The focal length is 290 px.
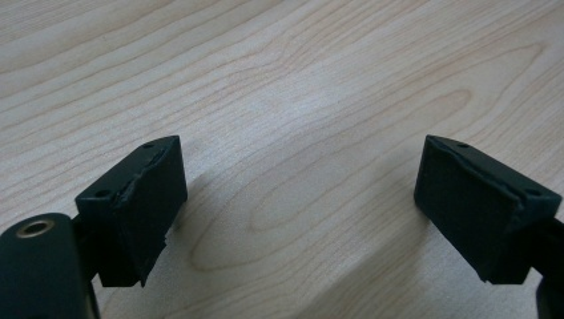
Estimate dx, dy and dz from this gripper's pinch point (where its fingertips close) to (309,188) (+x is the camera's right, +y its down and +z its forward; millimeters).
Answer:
(-1, 4, -11)

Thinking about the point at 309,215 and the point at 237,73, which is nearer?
the point at 309,215

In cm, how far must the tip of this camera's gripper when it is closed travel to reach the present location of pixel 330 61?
5.2

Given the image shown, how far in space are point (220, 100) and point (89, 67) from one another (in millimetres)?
59

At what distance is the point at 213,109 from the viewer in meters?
0.114

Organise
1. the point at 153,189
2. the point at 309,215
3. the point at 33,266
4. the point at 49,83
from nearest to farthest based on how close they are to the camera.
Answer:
1. the point at 33,266
2. the point at 153,189
3. the point at 309,215
4. the point at 49,83

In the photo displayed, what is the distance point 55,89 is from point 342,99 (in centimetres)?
11.7

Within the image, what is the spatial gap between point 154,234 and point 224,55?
8.3 centimetres

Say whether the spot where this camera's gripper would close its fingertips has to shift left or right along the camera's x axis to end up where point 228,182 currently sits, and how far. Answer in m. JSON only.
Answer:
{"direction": "left", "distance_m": 0.029}

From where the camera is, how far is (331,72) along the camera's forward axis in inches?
4.83

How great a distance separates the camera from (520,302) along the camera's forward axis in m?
0.087

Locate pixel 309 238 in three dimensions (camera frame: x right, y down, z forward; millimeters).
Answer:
(9, 26, 94)

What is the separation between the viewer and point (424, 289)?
3.48 inches

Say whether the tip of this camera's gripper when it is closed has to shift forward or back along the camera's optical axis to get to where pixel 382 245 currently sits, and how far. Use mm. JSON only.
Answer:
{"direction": "back", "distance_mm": 19}

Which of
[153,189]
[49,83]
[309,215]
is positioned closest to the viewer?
[153,189]

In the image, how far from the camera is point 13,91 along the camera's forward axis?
116 mm

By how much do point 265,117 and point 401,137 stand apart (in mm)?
53

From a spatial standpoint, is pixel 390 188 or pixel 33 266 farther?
pixel 390 188

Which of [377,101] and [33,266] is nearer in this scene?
[33,266]

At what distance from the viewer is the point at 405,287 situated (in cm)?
8.9

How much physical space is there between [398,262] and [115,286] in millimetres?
81

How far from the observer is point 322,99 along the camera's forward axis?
0.384 feet

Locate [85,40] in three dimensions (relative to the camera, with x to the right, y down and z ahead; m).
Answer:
(-0.087, -0.053, 0.127)

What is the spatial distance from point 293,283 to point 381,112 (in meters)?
0.073

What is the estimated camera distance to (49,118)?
111mm

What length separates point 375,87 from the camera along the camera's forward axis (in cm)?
12.0

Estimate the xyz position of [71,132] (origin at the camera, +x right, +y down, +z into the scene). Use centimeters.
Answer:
(-8.0, -1.0, 10.9)
